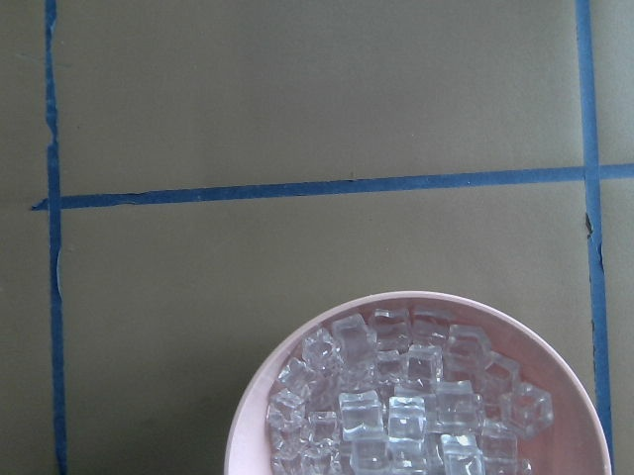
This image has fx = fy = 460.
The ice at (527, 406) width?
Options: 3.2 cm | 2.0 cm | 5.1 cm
3.2 cm
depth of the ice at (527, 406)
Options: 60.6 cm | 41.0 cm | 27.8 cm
27.8 cm
